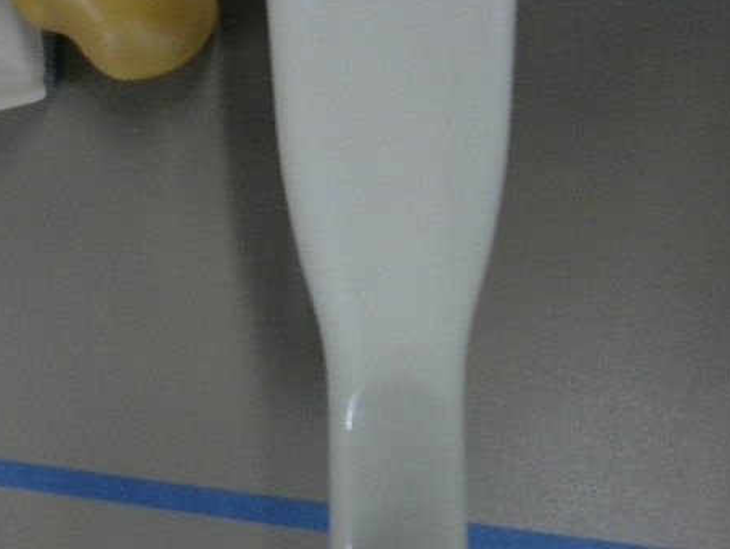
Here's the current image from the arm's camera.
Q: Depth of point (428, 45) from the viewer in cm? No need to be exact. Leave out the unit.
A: 11
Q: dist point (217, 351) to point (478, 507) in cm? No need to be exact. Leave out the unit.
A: 9
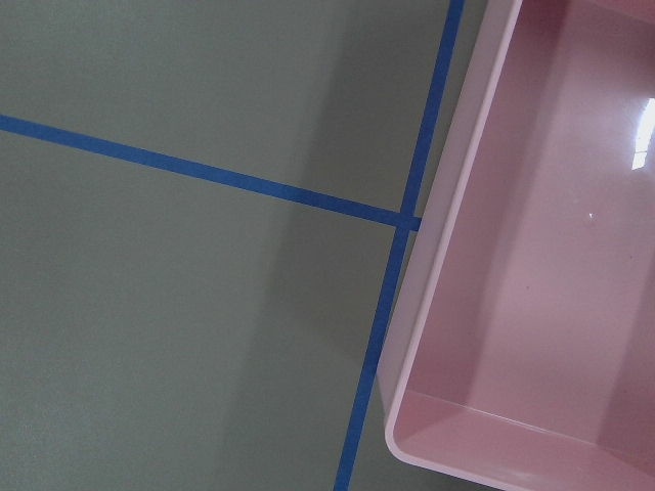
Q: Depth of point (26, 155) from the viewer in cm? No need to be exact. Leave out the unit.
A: 32
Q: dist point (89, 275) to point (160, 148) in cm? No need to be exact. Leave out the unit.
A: 10
